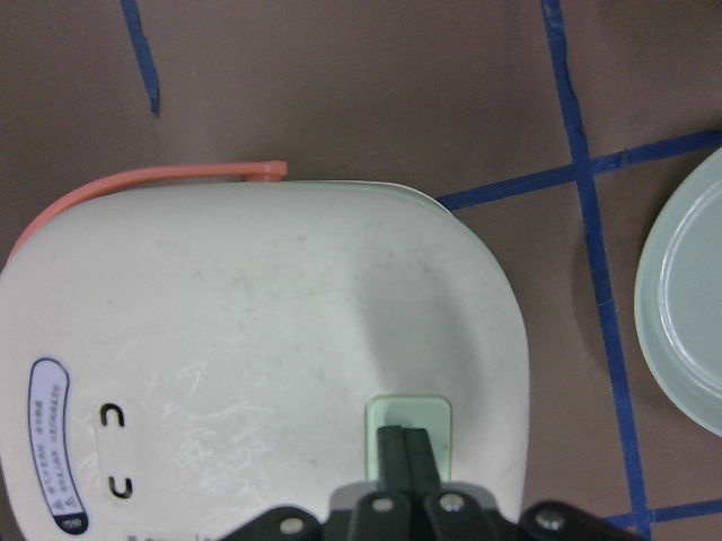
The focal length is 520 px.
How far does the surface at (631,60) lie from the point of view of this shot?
29.7 cm.

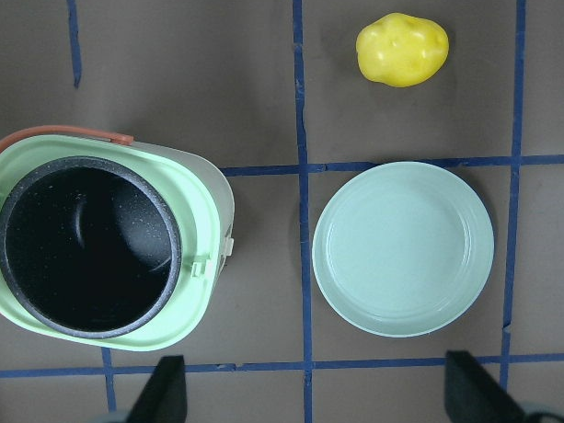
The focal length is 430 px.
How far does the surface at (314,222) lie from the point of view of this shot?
49.3 cm.

